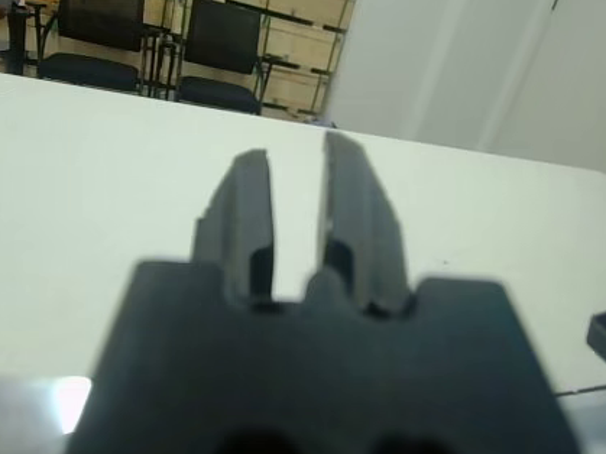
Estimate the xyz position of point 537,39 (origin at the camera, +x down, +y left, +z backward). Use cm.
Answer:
(-116.8, -146.0, -260.8)

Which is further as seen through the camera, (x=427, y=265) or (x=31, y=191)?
(x=427, y=265)

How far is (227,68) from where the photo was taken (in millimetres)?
2315

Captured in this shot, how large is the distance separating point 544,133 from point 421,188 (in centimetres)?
238.6

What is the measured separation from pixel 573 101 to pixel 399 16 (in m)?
1.09

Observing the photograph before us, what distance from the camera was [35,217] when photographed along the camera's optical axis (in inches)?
10.73

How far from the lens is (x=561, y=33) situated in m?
2.42

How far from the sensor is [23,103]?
1.535 ft

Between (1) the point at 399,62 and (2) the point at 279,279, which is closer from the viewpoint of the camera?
(2) the point at 279,279

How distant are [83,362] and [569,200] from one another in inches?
26.45

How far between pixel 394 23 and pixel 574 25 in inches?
39.23

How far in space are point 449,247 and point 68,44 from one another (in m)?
2.53

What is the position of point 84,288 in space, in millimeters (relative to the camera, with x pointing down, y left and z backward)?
(32, 115, -225)

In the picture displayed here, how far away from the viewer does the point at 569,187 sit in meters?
0.72

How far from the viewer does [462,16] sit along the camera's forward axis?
2.57 m

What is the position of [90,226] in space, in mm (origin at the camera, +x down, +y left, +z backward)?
(-1, 140, -278)

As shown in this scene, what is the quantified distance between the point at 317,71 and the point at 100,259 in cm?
257.6

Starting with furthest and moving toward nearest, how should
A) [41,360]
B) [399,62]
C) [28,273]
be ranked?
[399,62]
[28,273]
[41,360]

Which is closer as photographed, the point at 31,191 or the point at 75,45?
the point at 31,191

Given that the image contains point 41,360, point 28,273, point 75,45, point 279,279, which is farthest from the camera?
point 75,45

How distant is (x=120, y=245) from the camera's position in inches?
10.55

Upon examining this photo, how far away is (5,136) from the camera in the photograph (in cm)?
37.7

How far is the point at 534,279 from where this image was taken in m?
0.36
